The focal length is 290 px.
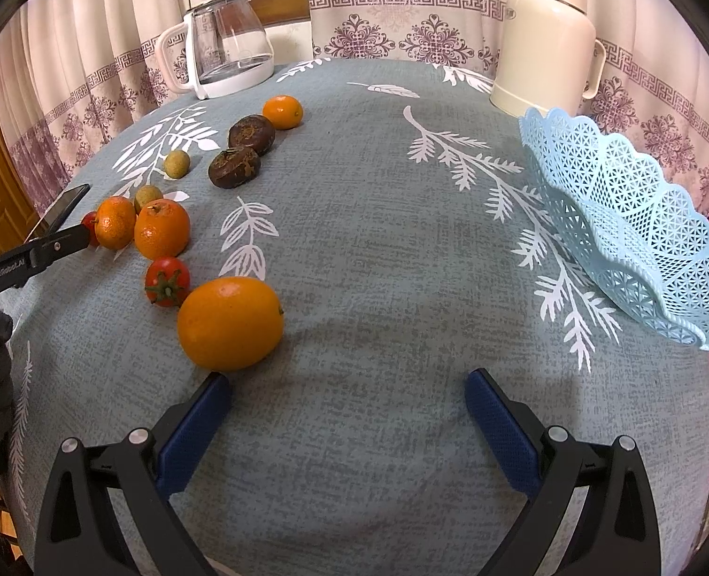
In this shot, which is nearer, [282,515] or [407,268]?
[282,515]

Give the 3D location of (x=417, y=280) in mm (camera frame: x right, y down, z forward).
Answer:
(30, -4, 136)

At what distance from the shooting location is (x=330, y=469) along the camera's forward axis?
8.8 centimetres

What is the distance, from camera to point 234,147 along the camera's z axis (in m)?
0.19

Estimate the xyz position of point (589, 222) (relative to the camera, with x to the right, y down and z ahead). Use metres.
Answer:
(0.093, -0.026, 0.084)

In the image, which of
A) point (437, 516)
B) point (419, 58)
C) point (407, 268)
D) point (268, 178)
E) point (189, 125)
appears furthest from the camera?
point (419, 58)

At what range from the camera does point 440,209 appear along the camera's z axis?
165mm

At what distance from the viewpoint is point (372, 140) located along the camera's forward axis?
8.53 inches

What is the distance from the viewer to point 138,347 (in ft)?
0.38

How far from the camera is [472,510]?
0.244 ft

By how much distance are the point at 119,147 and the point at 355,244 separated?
1.367 feet

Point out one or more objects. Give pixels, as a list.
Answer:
- blue basket [632, 227]

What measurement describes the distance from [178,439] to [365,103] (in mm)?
323

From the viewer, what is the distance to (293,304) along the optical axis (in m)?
0.13

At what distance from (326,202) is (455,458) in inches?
5.98

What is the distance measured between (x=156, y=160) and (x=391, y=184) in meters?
0.26

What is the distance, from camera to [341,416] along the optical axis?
3.96 inches
